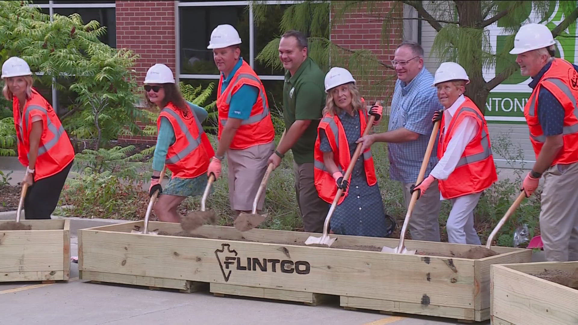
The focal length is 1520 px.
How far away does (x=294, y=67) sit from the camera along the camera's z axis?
12742mm

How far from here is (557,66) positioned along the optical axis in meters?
10.6

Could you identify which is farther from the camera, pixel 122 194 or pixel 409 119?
pixel 122 194

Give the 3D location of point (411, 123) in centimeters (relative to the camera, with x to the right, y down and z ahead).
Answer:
(97, -31, 1209)

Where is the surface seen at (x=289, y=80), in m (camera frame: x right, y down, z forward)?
(0.00, -0.69, 12.91)

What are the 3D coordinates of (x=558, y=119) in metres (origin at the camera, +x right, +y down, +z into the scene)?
(1.81, -0.29, 10.22)

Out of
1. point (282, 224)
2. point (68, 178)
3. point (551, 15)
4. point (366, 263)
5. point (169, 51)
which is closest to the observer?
point (366, 263)

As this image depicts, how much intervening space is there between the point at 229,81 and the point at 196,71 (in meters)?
14.3

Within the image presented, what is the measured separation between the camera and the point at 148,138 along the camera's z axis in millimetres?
27344

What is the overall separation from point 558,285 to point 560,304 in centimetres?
15

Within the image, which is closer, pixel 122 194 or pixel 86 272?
pixel 86 272

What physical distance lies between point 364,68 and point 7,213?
5.17m

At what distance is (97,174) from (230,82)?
6285mm

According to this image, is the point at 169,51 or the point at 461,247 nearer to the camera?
the point at 461,247

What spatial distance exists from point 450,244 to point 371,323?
1.16 m

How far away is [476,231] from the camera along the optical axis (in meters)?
14.1

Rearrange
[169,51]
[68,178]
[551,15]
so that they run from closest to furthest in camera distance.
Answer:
[551,15] → [68,178] → [169,51]

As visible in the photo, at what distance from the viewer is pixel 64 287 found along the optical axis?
1279 centimetres

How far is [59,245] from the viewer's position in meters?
12.8

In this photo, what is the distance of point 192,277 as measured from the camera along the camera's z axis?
12.1 m

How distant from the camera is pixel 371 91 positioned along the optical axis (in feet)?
49.6

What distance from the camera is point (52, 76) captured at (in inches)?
896

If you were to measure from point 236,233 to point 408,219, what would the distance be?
99.9 inches
